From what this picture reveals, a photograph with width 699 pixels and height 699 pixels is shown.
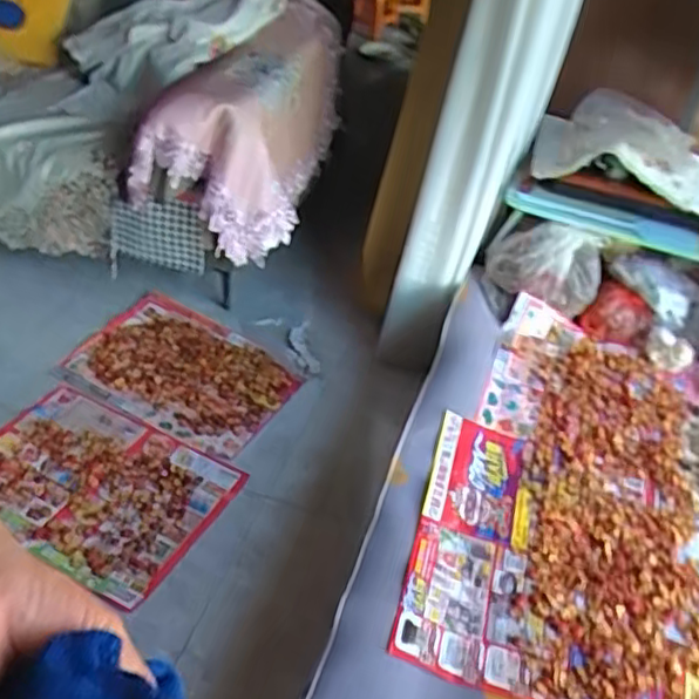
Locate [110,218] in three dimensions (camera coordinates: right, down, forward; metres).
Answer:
(-0.711, -0.390, 2.210)

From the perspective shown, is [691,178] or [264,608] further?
[691,178]

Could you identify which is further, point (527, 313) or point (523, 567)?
point (527, 313)

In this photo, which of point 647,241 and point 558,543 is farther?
point 647,241

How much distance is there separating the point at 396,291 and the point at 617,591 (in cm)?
118.4

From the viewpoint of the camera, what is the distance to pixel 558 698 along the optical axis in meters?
1.127

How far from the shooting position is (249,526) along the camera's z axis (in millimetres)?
1653

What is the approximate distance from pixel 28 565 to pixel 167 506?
1388 mm

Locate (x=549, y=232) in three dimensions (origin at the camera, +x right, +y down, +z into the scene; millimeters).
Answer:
(487, -284, 1807)

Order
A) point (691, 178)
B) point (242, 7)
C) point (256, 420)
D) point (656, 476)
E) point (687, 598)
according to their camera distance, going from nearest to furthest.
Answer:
point (687, 598), point (656, 476), point (691, 178), point (256, 420), point (242, 7)

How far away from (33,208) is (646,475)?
189.0 cm

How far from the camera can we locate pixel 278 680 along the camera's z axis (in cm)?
138.8

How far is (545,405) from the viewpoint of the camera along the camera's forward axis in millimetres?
1639

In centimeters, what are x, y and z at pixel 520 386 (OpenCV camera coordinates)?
(38.9, 8.4, 168.9)

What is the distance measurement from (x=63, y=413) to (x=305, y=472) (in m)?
0.676

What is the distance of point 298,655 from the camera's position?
1.410m

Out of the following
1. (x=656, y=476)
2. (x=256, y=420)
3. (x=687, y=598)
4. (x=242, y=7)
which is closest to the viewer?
(x=687, y=598)

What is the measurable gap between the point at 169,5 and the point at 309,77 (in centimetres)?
55.5

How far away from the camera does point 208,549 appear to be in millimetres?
1609

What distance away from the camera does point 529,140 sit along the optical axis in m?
2.037

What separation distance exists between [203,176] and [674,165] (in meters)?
1.227

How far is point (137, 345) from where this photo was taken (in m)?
2.193

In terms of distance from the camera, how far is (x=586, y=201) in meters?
1.866
